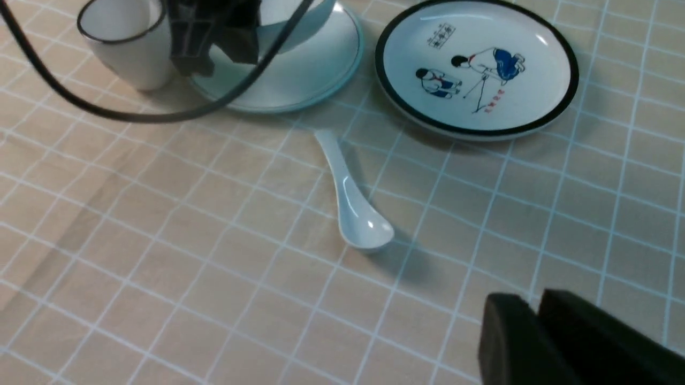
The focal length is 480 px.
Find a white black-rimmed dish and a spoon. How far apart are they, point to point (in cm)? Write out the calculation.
White black-rimmed dish: at (477, 63), depth ≈ 49.6 cm
Spoon: at (367, 231), depth ≈ 40.1 cm
Offset across the image ≈ 20.2 cm
Depth offset = 49.6 − 40.1 = 9.5 cm
Total distance = √(offset across the image² + depth offset²) = √(20.2² + 9.5²) = 22.3 cm
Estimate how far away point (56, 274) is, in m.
0.386
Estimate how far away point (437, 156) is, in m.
0.442
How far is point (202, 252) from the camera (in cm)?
39.4
